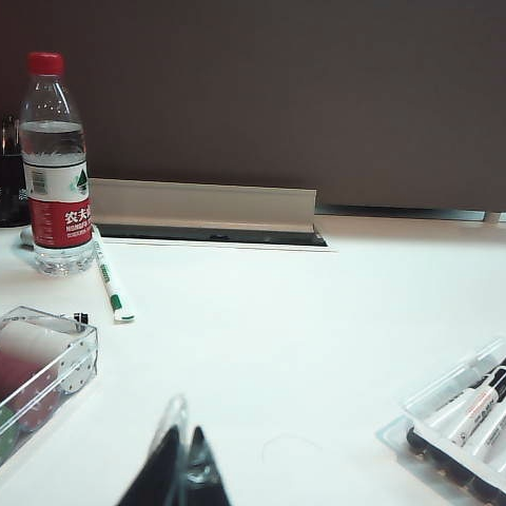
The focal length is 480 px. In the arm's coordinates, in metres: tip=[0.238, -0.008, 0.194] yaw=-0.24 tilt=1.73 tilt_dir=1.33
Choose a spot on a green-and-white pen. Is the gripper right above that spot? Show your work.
Green-and-white pen: at (123, 315)
Spot straight below the gripper: below the picture
Gap right in the picture: about -0.088 m
Gap up in the picture: about 0.327 m
Picture right, in the arm's axes = (cos(yaw), sin(yaw)) = (cos(-0.24), sin(-0.24)) = (0.971, -0.238)
Picture up, in the arm's axes = (-sin(yaw), cos(yaw)) = (0.238, 0.971)
Move = gap right * picture right + gap up * picture up = -0.088 * (0.971, -0.238) + 0.327 * (0.238, 0.971) = (-0.008, 0.338) m
Target = tip + move = (0.238, -0.008) + (-0.008, 0.338) = (0.230, 0.330) m
Distance to move = sqrt((-0.008)^2 + 0.338^2) = 0.338 m
Lined up (within 0.02 m)? 0.338 >= 0.02, so no
